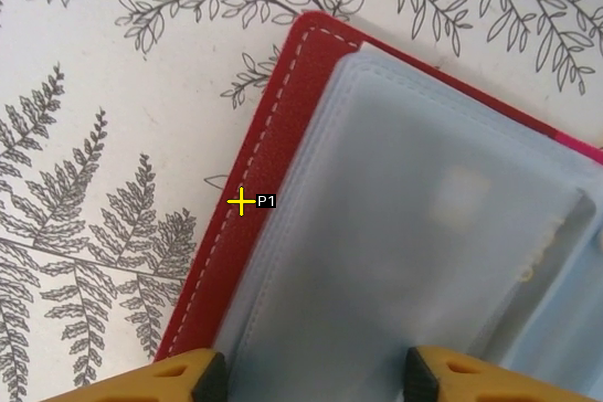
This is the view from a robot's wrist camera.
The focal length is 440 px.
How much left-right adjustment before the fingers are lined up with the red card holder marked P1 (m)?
left by 0.015 m
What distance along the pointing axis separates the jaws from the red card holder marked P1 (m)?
0.010 m
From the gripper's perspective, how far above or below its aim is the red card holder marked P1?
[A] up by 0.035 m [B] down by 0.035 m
A
